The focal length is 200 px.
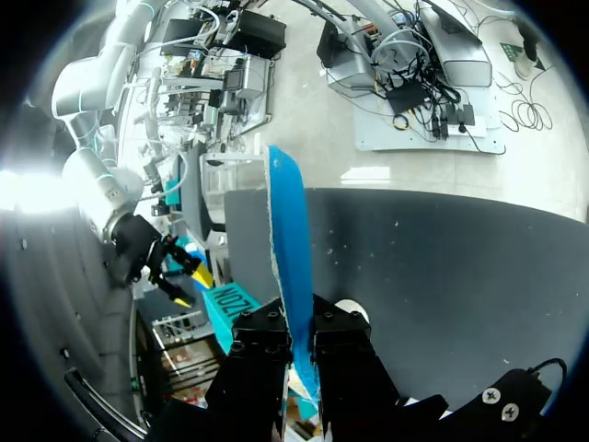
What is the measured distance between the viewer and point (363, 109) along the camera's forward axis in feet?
2.85

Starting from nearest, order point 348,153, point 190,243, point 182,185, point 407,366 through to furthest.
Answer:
point 407,366
point 348,153
point 190,243
point 182,185

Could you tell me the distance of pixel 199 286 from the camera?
1426 millimetres

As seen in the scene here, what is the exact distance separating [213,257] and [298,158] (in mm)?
1003

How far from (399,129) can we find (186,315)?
4.41 meters

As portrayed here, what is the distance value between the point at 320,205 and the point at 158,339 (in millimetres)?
4854

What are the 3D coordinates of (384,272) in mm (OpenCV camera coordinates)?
(128, 69, 274)

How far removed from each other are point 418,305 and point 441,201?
15.2 centimetres

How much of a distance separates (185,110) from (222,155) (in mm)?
2701

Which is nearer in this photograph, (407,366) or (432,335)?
(432,335)

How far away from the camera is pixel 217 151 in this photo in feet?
9.09

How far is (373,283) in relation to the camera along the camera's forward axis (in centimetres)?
29.2

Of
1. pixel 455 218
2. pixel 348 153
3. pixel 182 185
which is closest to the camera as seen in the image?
pixel 455 218

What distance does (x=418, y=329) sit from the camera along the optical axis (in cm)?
23.2

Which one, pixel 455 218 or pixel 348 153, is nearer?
pixel 455 218

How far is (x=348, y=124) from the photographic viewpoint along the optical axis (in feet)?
3.46

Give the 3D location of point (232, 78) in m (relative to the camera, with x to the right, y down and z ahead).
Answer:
(-0.629, -1.365, 1.320)

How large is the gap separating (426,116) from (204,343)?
4.84 meters

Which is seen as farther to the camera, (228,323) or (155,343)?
(155,343)

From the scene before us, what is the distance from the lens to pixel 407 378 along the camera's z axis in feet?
0.79

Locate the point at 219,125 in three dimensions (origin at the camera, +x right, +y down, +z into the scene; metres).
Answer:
(-1.312, -1.640, 2.637)

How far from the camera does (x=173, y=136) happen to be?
12.227 ft

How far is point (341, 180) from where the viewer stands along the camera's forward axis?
1181 millimetres
